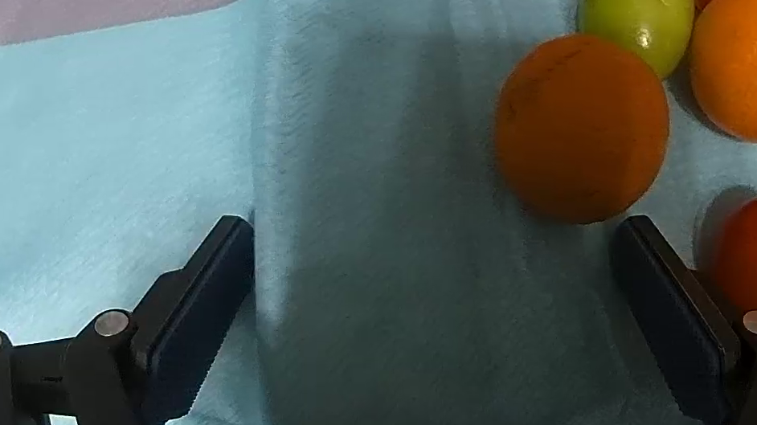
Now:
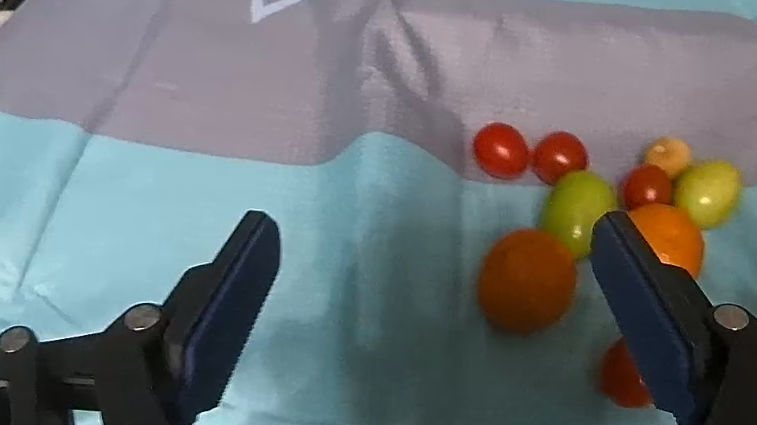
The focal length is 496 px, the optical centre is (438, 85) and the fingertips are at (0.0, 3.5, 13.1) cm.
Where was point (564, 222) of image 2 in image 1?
[622, 20]
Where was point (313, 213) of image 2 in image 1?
[222, 70]
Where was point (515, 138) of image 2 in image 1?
out of view
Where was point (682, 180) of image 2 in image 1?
out of view
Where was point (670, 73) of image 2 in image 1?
out of view
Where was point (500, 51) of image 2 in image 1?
out of view
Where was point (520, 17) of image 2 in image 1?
out of view
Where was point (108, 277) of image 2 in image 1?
out of view
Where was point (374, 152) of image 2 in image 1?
out of view
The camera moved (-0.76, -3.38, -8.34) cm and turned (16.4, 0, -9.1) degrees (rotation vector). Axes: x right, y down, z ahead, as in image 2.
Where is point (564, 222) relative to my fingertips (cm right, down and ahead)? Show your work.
In image 1: (622, 20)
Lens distortion: small
With the camera's turn undone = (622, 20) rotated by (-16.4, 0, 9.1) degrees = (621, 193)
Disparity in x = 621 - 564 = 57 px
Pixels from centre = 621 - 438 = 183 px
Depth = (focal length * move right - pixels from centre * move ahead) / disparity = (496 * (-0.76) - 183 * (-8.34)) / 57 = (-376.96 - (-1526.22)) / 57 = 1149.26 / 57 = 20.2 cm
Right of the camera ≈ 5.4 cm
Down from the camera ≈ 5.9 cm
From the fingertips = (right, down, depth) - fingertips = (5.4, 5.9, 20.2) - (0.0, 3.5, 13.1) = (5.4, 2.4, 7.1) cm
Between the fingers? no
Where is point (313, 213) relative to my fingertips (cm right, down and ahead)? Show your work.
In image 1: (222, 70)
Lens distortion: small
With the camera's turn undone = (222, 70) rotated by (-16.4, 0, 9.1) degrees = (211, 179)
Disparity in x = 211 - 313 = -102 px
Pixels from centre = 211 - 438 = -227 px
Depth = (focal length * move right - pixels from centre * move ahead) / disparity = (496 * (-0.76) - (-227) * (-8.34)) / (-102) = (-376.96 - 1893.18) / (-102) = -2270.14 / (-102) = 22.3 cm
Right of the camera ≈ -5.9 cm
Down from the camera ≈ 6.0 cm
From the fingertips = (right, down, depth) - fingertips = (-5.9, 6.0, 22.3) - (0.0, 3.5, 13.1) = (-5.9, 2.5, 9.2) cm
Between the fingers? no
